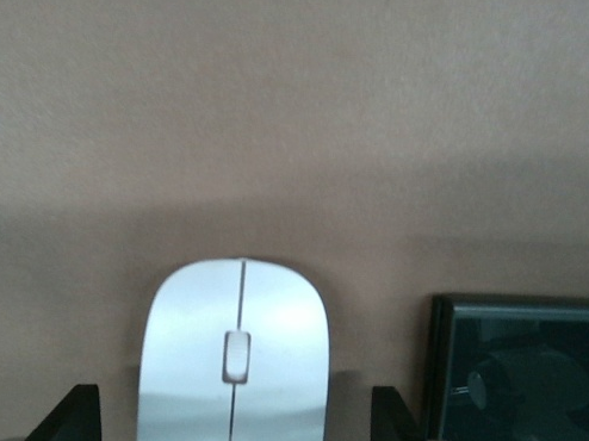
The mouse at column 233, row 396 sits 35 mm from the gripper's fingertips.
